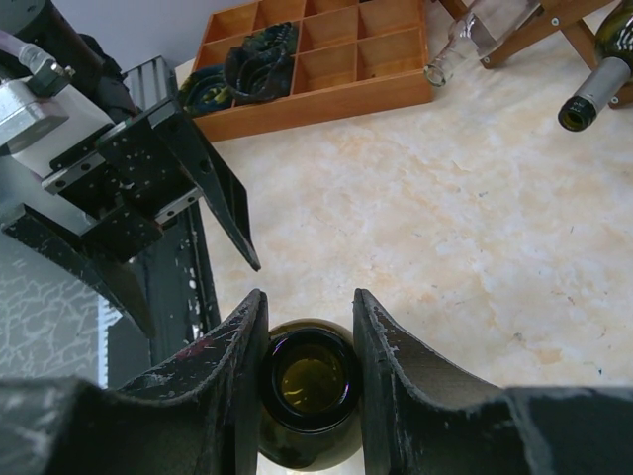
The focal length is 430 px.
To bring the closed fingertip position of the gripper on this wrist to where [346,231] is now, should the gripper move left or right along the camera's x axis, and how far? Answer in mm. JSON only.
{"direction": "right", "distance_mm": 34}

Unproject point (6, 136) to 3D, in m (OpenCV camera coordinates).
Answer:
(-0.165, -0.054, 0.229)

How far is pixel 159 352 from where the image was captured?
464 millimetres

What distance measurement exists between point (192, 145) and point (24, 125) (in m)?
0.09

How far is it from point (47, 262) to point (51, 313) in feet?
0.28

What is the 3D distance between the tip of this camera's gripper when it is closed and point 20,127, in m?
0.19

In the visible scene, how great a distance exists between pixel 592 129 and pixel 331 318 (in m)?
0.34

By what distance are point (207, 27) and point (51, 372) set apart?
0.56m

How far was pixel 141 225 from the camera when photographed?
33.2 centimetres

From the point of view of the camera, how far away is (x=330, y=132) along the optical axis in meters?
0.56

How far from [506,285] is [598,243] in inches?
3.61

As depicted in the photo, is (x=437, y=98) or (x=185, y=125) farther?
(x=437, y=98)

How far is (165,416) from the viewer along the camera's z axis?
0.04 m

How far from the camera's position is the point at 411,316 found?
40.4 centimetres

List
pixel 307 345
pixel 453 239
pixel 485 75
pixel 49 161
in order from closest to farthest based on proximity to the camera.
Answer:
pixel 307 345 < pixel 49 161 < pixel 453 239 < pixel 485 75

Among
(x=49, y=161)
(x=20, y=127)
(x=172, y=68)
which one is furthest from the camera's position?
(x=172, y=68)

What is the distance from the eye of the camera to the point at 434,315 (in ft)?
1.30

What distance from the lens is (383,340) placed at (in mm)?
96

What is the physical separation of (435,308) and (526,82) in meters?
0.31

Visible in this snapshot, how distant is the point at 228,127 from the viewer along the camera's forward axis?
594 millimetres

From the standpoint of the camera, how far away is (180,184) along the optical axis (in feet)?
1.10

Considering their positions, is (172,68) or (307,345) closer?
(307,345)

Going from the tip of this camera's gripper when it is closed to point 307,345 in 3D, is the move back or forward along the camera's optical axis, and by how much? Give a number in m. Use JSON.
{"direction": "back", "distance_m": 0.036}

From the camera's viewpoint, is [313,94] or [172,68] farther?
[172,68]

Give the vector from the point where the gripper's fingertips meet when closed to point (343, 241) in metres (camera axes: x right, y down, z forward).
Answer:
(0.031, -0.017, 0.321)

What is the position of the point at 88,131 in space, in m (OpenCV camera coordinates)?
(-0.145, -0.068, 0.275)

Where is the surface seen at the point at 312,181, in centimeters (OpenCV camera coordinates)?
(-0.5, -6.9, 52.8)
